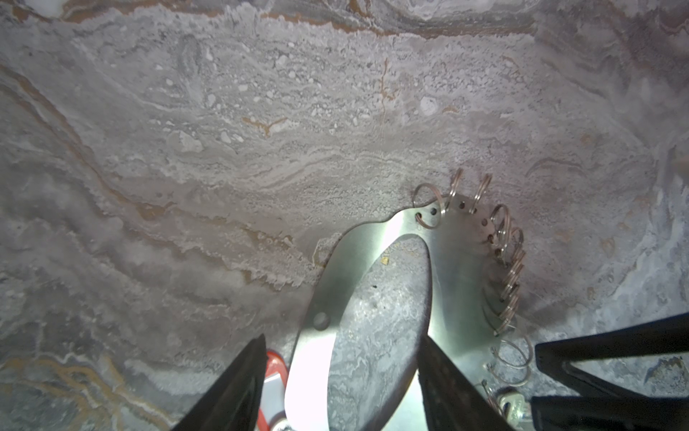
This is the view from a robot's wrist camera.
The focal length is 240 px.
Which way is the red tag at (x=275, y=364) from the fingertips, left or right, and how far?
Left by 3.3 cm.
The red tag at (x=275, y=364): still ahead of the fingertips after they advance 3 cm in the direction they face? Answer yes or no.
No.
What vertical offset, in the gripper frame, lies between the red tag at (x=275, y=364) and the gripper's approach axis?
Down by 3.3 cm.
